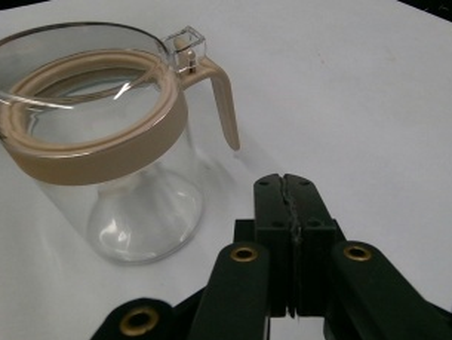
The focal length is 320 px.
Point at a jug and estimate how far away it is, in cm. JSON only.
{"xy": [79, 85], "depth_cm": 16.1}
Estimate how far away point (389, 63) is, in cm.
32.4
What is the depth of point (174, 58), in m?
0.15
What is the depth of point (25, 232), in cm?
20.4
